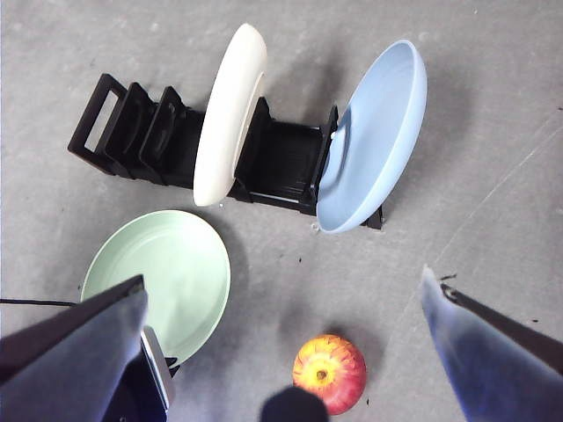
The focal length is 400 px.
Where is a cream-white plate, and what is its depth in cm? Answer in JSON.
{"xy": [230, 109], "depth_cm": 34.1}
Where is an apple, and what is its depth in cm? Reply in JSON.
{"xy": [330, 372], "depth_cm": 36.9}
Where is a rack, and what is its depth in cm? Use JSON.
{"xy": [133, 132], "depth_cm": 55.3}
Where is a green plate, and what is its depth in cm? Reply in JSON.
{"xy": [159, 273], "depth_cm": 50.9}
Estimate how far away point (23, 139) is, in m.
0.64
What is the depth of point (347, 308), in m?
0.44
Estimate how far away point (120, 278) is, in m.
0.52
